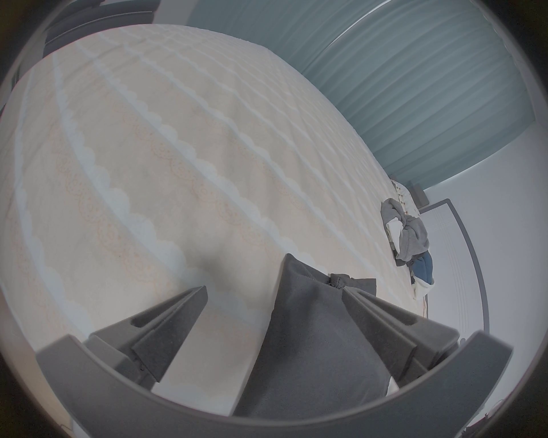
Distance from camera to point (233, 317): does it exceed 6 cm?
yes
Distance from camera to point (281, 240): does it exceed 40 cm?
no
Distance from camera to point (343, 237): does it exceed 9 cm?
yes
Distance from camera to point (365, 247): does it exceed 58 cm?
no
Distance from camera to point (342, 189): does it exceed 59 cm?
no
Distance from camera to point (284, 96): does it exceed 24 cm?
yes
